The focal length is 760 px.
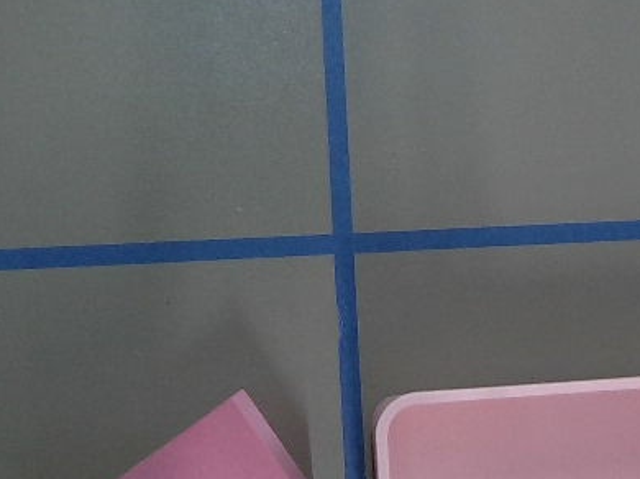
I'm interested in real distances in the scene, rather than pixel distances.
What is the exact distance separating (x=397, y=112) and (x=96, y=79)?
6.11 inches

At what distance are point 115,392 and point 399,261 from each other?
157mm

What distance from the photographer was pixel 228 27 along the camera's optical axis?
1.320ft

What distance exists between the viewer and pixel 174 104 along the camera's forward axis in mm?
396

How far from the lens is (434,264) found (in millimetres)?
393

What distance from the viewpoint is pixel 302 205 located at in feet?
1.289

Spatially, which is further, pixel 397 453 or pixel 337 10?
pixel 337 10

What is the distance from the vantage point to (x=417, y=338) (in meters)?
0.389

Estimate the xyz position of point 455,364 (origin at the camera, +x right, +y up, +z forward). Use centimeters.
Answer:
(7.1, -6.5, 38.9)

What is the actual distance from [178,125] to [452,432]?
0.211m

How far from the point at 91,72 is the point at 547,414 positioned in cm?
29.3

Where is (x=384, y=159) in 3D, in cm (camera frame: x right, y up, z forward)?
(3.4, 4.2, 39.9)

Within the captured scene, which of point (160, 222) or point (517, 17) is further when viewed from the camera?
point (517, 17)

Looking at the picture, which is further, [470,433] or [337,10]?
[337,10]

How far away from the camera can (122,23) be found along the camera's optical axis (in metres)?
0.399

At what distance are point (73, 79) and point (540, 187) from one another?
24.8cm

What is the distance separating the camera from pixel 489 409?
384mm

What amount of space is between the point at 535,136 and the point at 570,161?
2.3 centimetres

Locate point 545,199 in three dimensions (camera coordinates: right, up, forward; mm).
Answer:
(121, 22, 402)

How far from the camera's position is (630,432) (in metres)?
0.389

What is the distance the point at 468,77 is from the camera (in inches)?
16.02
